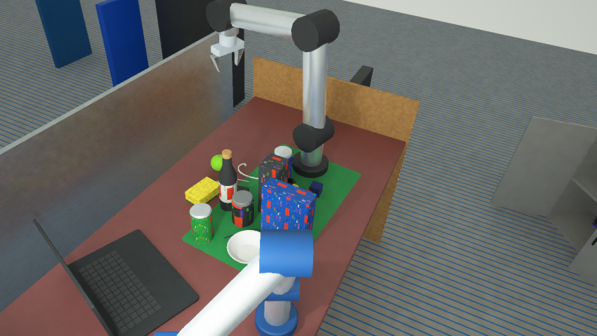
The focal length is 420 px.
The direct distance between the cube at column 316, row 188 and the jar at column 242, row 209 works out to thirty centimetres.
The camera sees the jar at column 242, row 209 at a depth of one hundred thirty-four centimetres.
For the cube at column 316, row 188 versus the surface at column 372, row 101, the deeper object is the surface at column 372, row 101.
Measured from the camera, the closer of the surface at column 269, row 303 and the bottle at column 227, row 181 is the surface at column 269, row 303.
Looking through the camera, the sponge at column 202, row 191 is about one hundred forty-six centimetres away.
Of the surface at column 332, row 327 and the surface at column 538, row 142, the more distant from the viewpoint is the surface at column 538, row 142.
